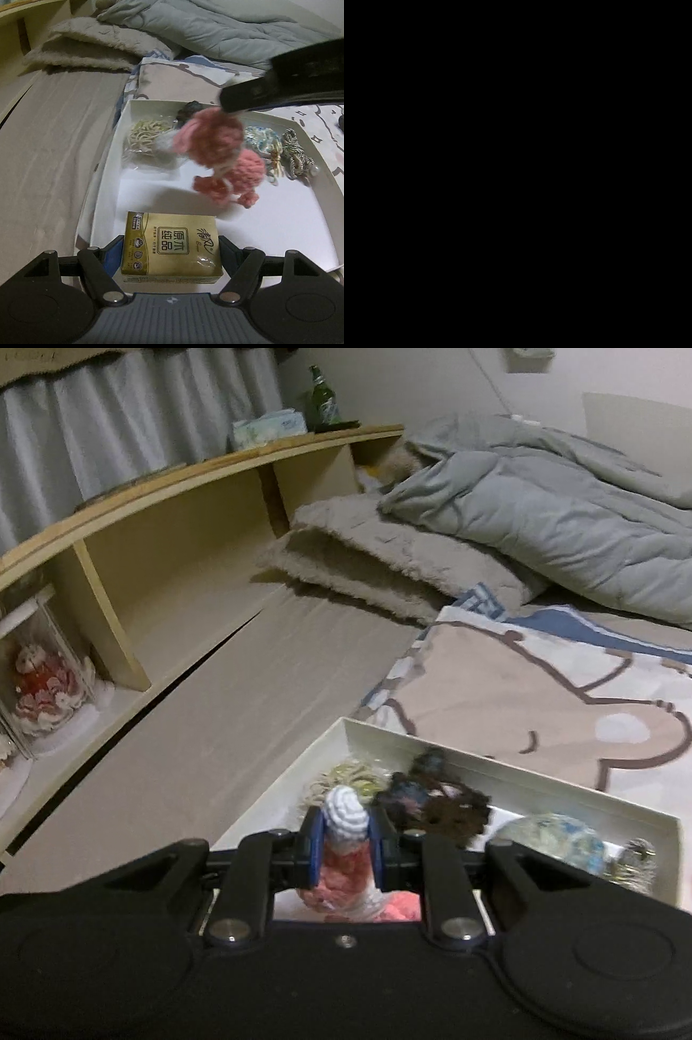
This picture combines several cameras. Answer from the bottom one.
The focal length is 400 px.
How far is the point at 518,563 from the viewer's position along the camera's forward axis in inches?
23.78

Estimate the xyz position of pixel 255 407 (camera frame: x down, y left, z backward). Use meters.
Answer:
(-0.867, 0.269, -0.945)

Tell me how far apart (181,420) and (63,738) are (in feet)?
2.649

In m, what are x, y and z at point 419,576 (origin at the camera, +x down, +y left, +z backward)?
(-0.182, -0.113, -0.590)

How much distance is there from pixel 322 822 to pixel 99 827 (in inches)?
15.48

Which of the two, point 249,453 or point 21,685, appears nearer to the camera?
point 21,685

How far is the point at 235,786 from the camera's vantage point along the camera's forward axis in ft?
1.338

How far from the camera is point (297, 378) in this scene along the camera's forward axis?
98.2 centimetres

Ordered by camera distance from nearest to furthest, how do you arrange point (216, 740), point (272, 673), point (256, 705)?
point (216, 740) < point (256, 705) < point (272, 673)

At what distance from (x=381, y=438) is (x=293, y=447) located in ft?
1.612

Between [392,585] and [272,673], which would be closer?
[272,673]

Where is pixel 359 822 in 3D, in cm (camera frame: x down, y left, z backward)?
(4.1, -0.4, -12.2)

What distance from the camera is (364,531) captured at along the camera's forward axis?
24.19 inches

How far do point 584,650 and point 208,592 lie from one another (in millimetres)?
762

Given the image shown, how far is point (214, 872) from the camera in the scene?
0.082m

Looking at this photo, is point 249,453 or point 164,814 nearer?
point 164,814

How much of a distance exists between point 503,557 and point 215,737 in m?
0.531

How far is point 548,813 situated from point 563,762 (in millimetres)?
80

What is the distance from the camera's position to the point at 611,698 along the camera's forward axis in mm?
384

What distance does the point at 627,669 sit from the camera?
0.400 m

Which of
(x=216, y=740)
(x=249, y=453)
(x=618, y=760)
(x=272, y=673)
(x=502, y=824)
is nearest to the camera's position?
(x=502, y=824)

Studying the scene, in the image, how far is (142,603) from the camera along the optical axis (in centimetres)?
74.1

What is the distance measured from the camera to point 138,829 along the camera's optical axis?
14.68 inches
